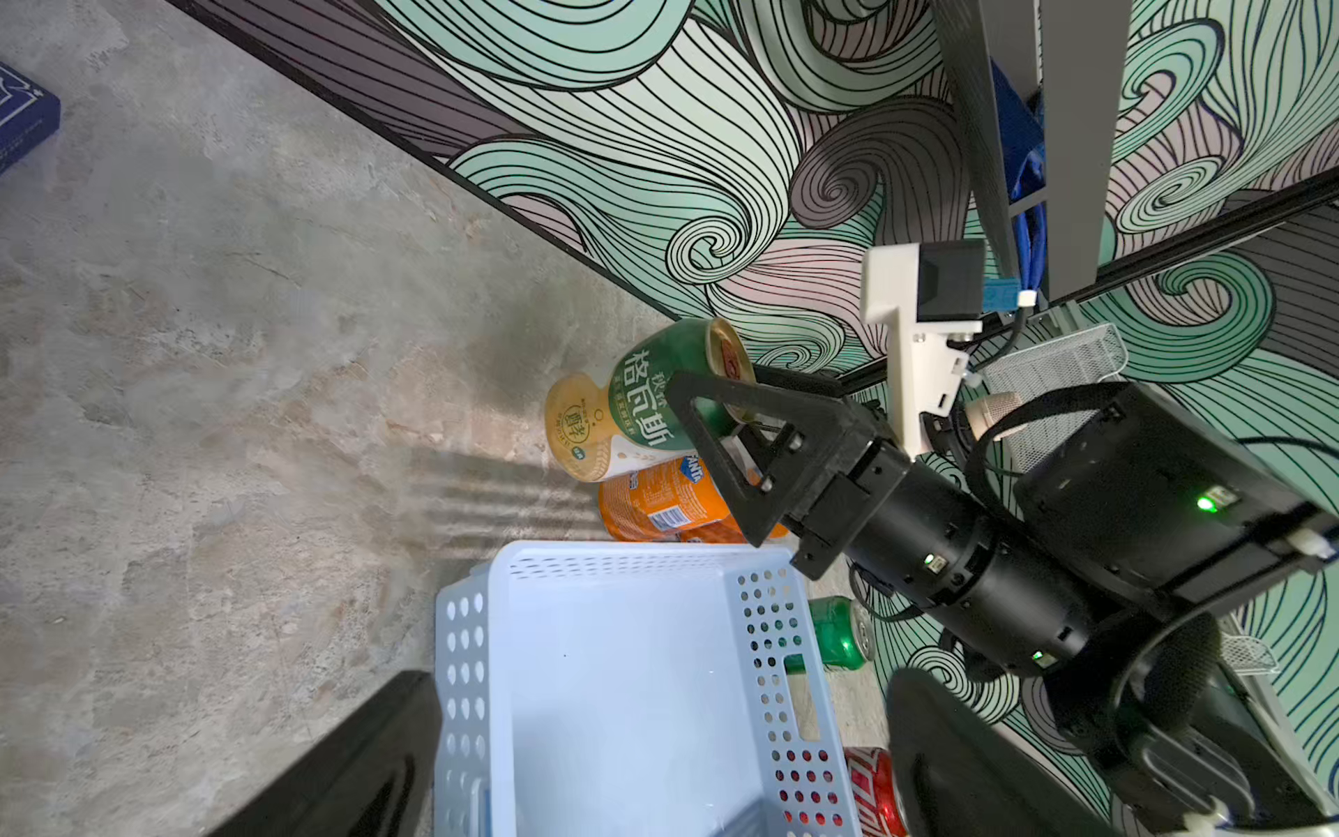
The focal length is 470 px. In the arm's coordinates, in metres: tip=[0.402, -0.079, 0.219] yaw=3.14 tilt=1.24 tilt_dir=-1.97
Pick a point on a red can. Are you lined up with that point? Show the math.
Red can: at (867, 759)
Where the gripper would land if it went straight down: (316, 732)
Gap right in the image ≈ 0.429 m
Gap up in the image ≈ -0.010 m
Image right, in the arm's axes = (cos(yaw), sin(yaw)) = (cos(3.14), sin(3.14)) = (-1.000, 0.002)
Image up, in the arm's axes = (-sin(yaw), cos(yaw)) = (-0.002, -1.000)
Move = gap right · image right + gap up · image up = 0.429 · (-1.000, 0.002) + (-0.010) · (-0.002, -1.000) = (-0.429, 0.011) m
Target = tip + move = (0.402, -0.079) + (-0.429, 0.011) = (-0.027, -0.068) m
Distance to move = √((-0.429)² + 0.011²) = 0.429 m
Lined up (within 0.02 m)? 0.429 ≥ 0.02, so no
